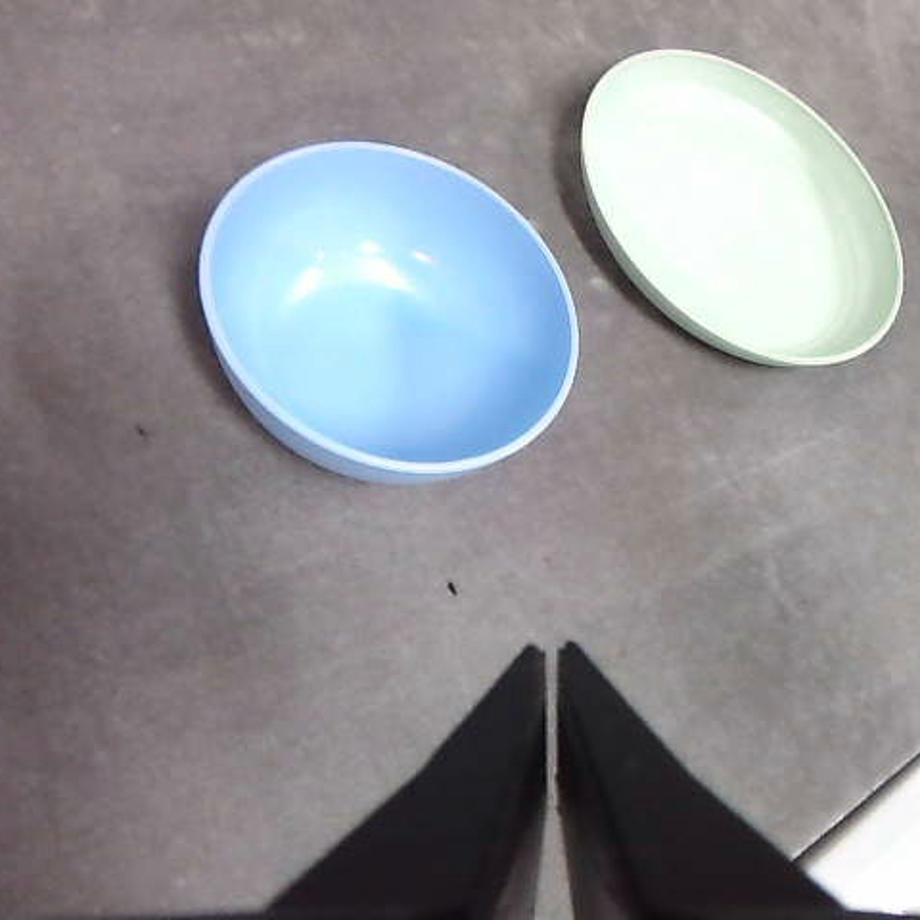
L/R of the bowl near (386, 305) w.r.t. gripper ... left
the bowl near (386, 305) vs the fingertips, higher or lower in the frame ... higher
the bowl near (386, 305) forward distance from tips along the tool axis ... 25.5 cm
